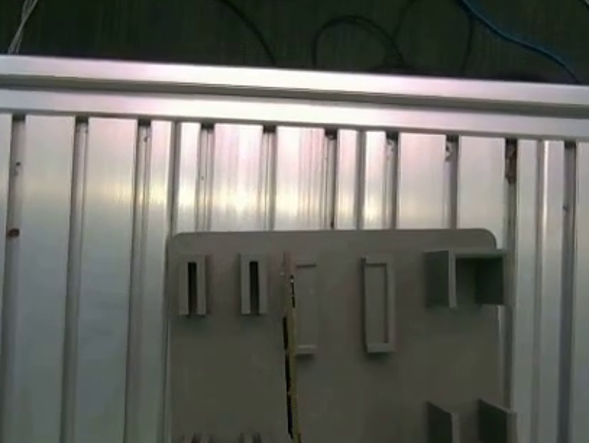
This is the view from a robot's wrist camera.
The depth of the surface at (229, 132) is 37.1 centimetres.
The surface at (582, 74) is more remote from the camera than the surface at (323, 232) by 95.9 centimetres.
The camera is separated from the grey slotted holder plate seen at (408, 372) by 35.9 centimetres.
The distance separating the grey slotted holder plate seen at (408, 372) and the surface at (582, 74) is roughly 119.1 centimetres.
